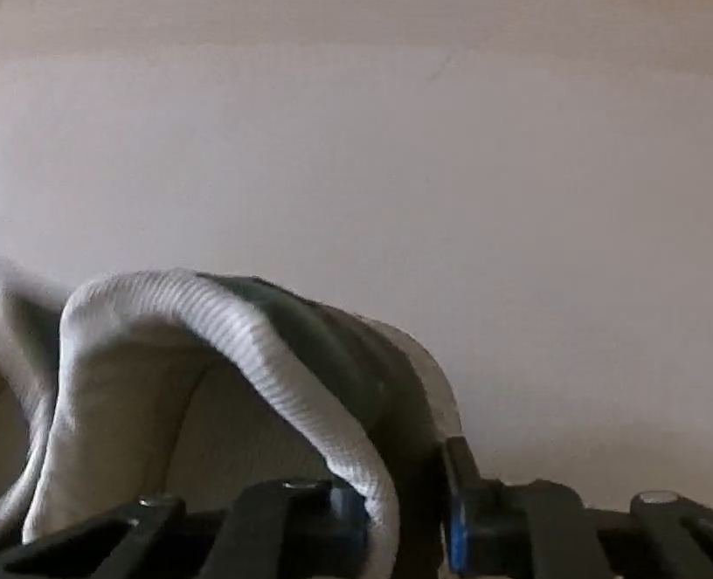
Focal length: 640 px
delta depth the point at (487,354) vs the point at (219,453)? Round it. 3 centimetres
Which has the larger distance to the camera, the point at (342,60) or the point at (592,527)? the point at (342,60)
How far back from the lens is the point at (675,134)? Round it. 26 centimetres
